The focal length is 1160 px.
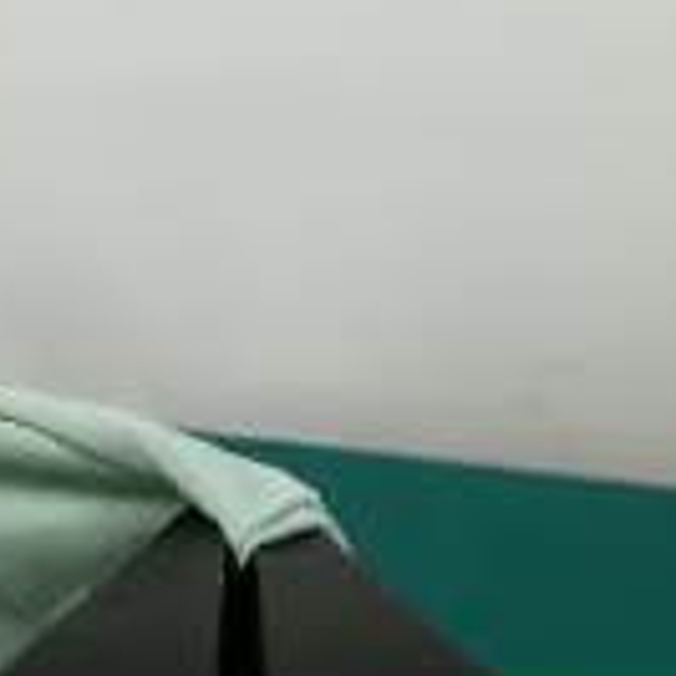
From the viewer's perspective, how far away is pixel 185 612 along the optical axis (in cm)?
11.7

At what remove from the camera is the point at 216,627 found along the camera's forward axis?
11.7 centimetres

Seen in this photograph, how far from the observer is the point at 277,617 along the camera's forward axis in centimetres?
11.9

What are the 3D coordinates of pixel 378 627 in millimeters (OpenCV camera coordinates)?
(4, 28, 116)

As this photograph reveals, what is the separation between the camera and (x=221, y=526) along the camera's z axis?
0.142m

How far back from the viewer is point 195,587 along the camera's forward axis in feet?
0.406

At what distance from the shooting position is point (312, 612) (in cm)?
11.9

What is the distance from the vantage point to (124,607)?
11.7cm

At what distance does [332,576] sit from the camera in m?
0.129

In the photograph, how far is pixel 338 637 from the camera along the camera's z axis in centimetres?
11.4
